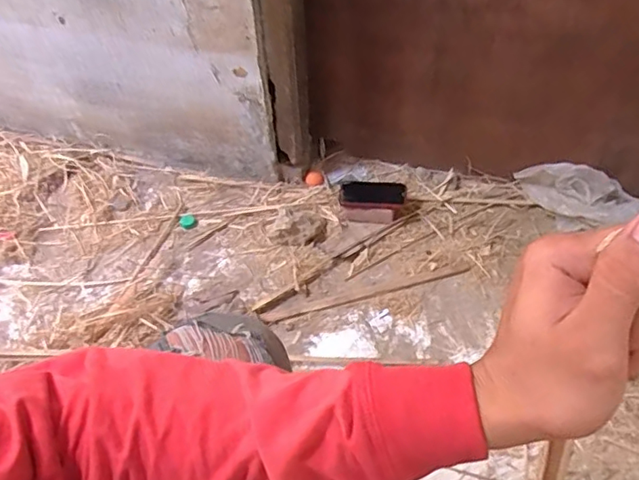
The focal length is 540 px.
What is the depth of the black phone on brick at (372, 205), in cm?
108.9
